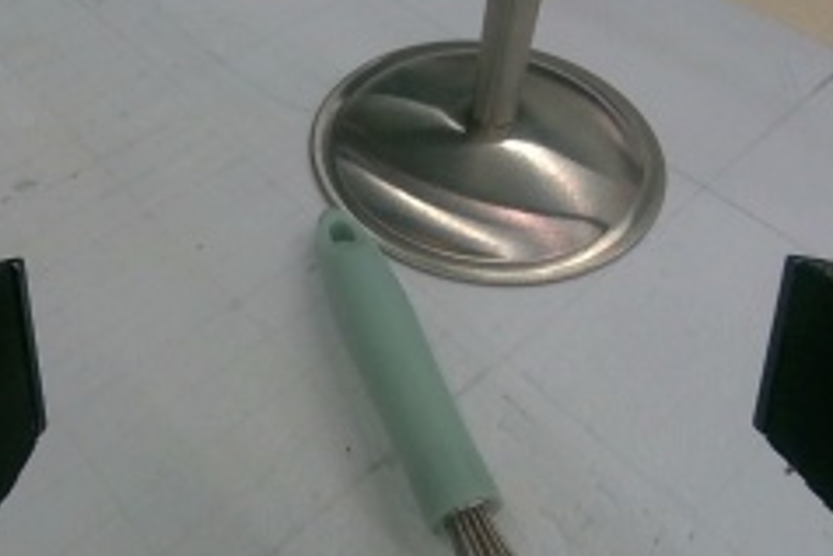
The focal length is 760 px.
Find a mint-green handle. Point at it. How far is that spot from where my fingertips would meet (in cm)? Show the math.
Where the fingertips would meet: pixel (374, 298), depth ~ 11.2 cm
Mint-green handle: pixel (453, 480), depth ~ 20.2 cm
Ahead = object depth - fingertip depth = 20.2 - 11.2 = 9.0 cm
Right of the fingertips ~ 2.8 cm
Down from the fingertips ~ 5.4 cm
Distance = sqrt(ahead**2 + right**2 + down**2) = sqrt(9.0**2 + 2.8**2 + 5.4**2) = 10.9 cm
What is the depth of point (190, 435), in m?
0.242
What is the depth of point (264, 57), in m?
0.367
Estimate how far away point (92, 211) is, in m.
0.304
